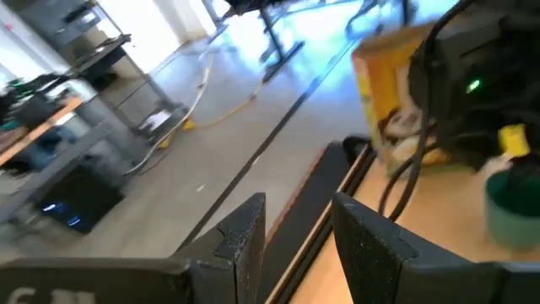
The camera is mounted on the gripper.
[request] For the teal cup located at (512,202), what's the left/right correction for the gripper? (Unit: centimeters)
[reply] Best guess: 28.2 centimeters to the right.
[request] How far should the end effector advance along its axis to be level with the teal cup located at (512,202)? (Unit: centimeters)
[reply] Roughly 19.4 centimeters.
